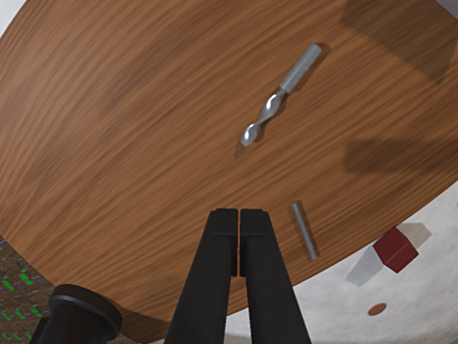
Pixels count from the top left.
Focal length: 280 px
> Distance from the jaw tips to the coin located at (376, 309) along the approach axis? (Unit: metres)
0.087
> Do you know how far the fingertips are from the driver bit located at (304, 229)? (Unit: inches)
4.3
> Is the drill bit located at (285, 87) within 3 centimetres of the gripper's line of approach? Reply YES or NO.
NO
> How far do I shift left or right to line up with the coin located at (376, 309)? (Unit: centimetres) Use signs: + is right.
+16.3
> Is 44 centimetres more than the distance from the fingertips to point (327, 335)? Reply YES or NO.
YES
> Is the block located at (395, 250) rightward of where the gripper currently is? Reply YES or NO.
YES
